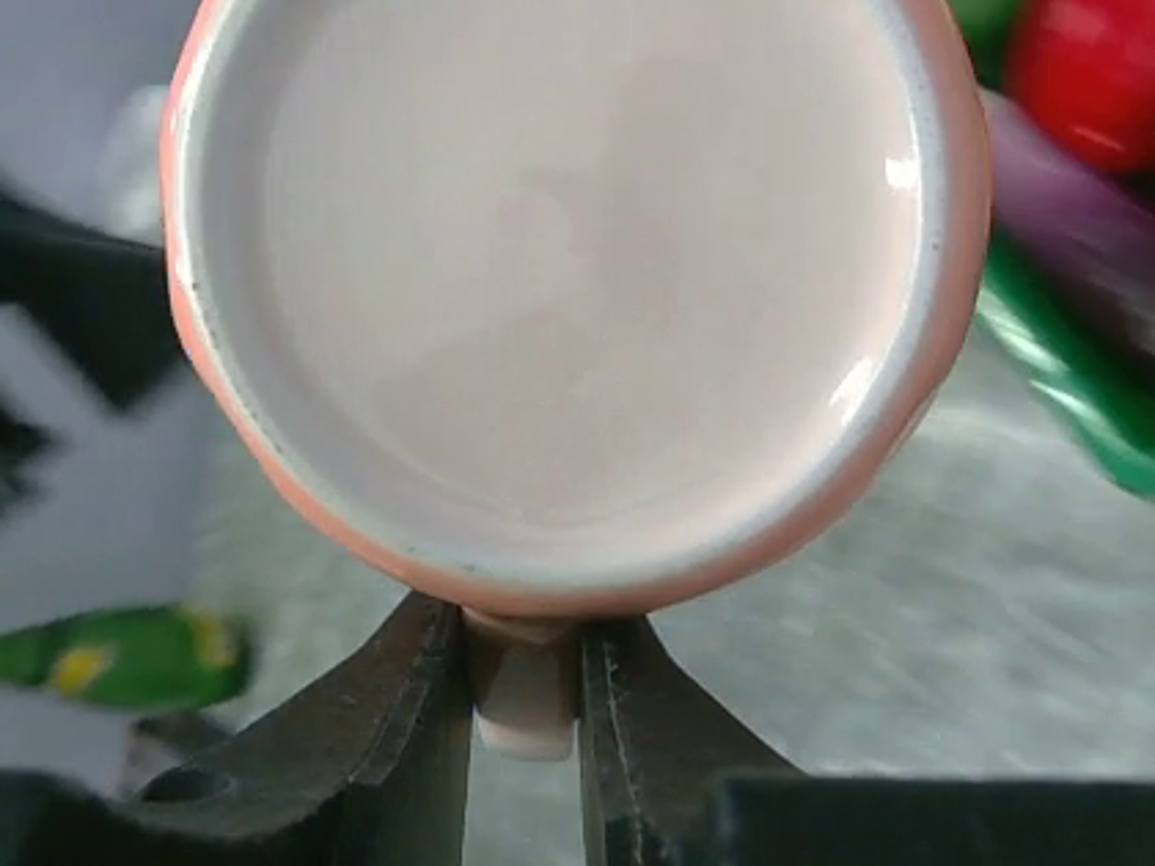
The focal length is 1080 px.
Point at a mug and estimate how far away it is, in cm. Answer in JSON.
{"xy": [578, 155], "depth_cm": 9.6}
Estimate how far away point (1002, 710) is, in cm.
36.5
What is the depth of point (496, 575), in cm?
10.3
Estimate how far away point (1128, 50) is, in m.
0.304
